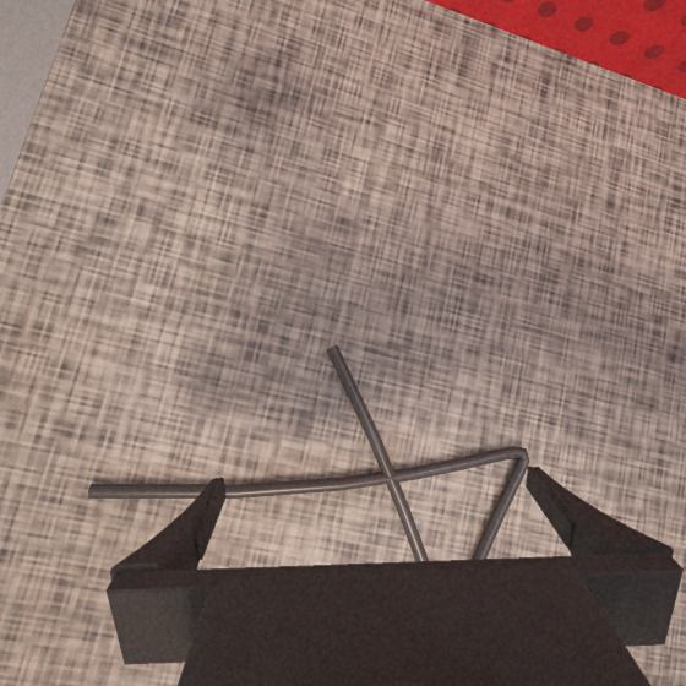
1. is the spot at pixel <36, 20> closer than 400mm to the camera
No.
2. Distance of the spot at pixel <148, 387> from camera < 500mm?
Yes.
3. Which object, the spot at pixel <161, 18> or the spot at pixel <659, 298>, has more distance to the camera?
As for the spot at pixel <161, 18> and the spot at pixel <659, 298>, the farther away is the spot at pixel <659, 298>.
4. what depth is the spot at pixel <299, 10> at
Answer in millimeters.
The range from the camera to the spot at pixel <299, 10> is 230mm.
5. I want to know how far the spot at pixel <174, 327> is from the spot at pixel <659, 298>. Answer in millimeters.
The distance from the spot at pixel <174, 327> to the spot at pixel <659, 298> is 266mm.
